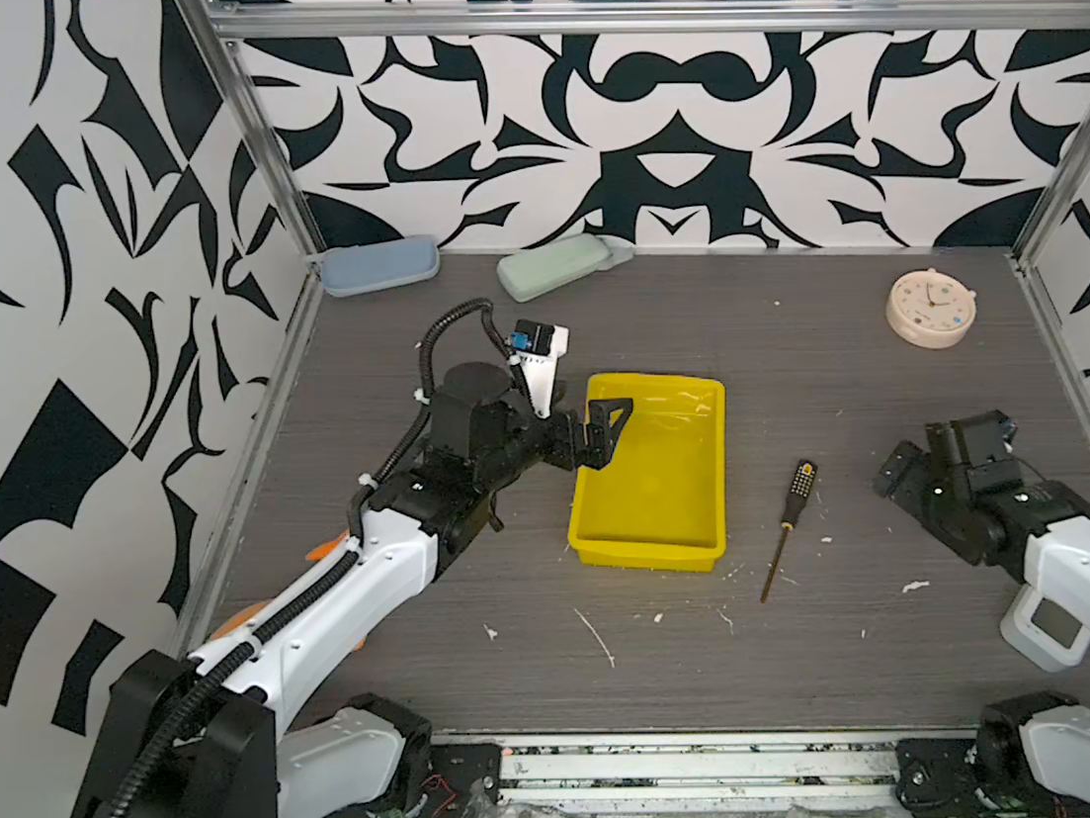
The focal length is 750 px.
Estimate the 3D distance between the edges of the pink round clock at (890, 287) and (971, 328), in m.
0.129
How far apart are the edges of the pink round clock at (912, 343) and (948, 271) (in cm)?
14.0
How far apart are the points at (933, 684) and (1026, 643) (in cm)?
10.9
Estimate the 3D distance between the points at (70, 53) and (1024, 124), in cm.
118.4
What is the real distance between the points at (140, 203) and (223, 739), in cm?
67.1
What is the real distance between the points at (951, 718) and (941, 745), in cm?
4.2
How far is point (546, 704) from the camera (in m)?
0.809
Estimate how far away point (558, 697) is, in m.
0.811
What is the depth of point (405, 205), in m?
1.202
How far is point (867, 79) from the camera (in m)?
1.052
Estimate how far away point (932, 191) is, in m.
1.194
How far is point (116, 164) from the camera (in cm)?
81.2
